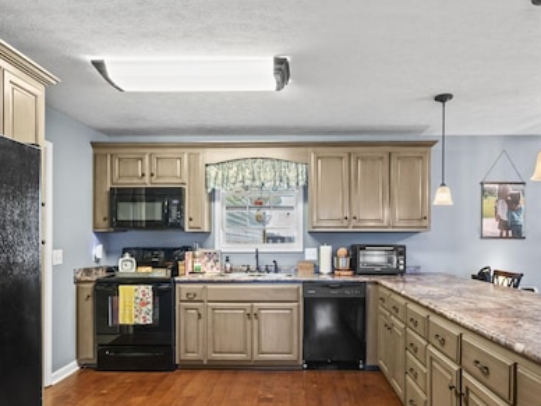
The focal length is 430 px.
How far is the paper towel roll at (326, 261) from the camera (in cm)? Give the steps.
Endpoints: (325, 244), (325, 275)
True size ≈ 31.8 cm
Size in the image = 275 - 244 = 31 px
Depth = focal length * true size / size in the image = 430 * 31.8 / 31 = 441.1 cm
